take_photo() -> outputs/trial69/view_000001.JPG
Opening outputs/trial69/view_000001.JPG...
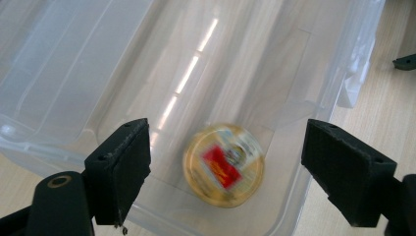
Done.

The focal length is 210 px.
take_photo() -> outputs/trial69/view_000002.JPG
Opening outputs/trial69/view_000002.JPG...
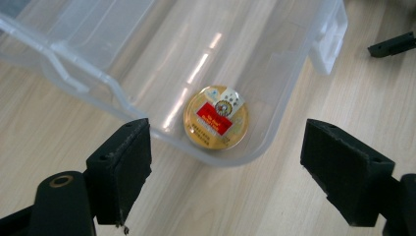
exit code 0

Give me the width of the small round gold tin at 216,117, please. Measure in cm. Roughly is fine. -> ~7 cm
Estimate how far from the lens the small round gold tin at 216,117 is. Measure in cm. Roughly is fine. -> ~22 cm
